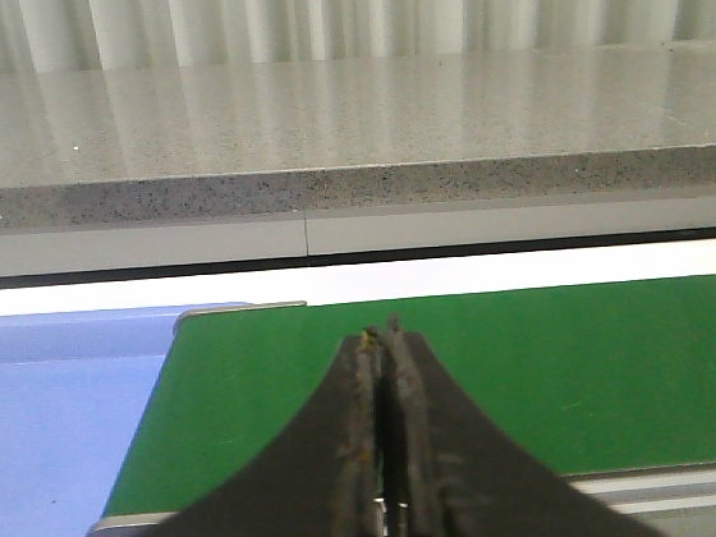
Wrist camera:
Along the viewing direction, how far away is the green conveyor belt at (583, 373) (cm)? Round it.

32 centimetres

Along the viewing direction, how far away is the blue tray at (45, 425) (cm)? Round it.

40 centimetres

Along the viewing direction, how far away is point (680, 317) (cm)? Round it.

35 centimetres

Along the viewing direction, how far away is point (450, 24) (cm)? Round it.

100 centimetres

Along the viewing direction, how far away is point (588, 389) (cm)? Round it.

31 centimetres

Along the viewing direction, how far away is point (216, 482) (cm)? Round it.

27 centimetres

